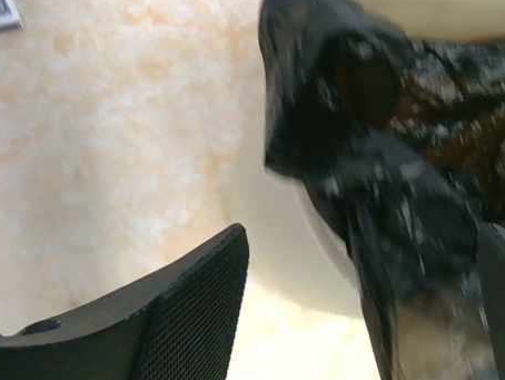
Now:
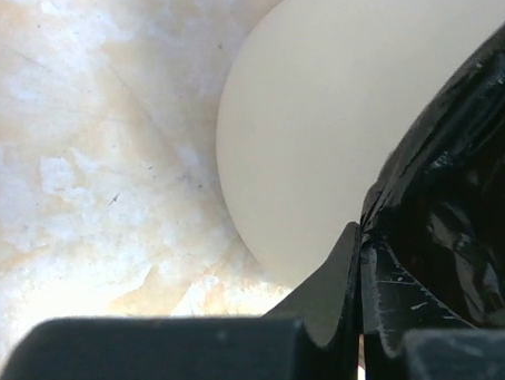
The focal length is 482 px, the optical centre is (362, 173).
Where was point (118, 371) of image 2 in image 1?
on the gripper
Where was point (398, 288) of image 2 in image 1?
on the gripper
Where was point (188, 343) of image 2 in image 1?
on the gripper
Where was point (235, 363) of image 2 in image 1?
on the gripper
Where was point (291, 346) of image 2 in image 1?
on the gripper
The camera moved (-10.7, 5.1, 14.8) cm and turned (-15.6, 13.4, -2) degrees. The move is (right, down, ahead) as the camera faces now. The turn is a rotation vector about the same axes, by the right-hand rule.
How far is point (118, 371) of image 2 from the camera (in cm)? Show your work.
Same point in image 1: it moves with the camera, so can't triangulate
Depth by eye ~ 3.1 cm
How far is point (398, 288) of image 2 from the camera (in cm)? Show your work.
Same point in image 1: it moves with the camera, so can't triangulate
Depth by eye ~ 9.5 cm
